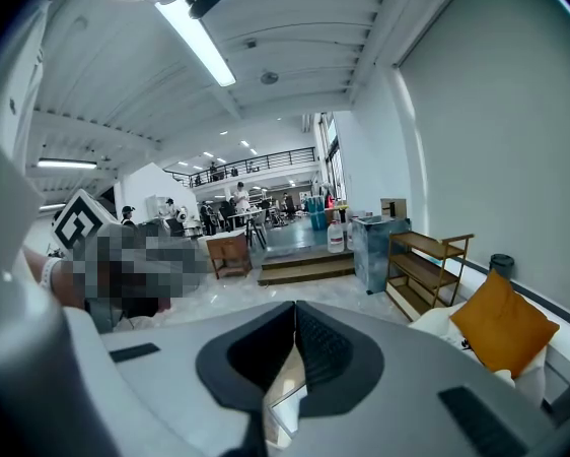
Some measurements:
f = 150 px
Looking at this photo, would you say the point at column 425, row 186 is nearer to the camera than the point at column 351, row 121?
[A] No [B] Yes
B
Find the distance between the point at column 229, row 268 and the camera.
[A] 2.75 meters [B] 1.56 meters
A
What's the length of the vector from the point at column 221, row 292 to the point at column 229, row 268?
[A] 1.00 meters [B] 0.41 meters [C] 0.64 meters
C
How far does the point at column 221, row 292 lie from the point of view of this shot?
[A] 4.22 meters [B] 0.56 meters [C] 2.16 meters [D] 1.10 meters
C
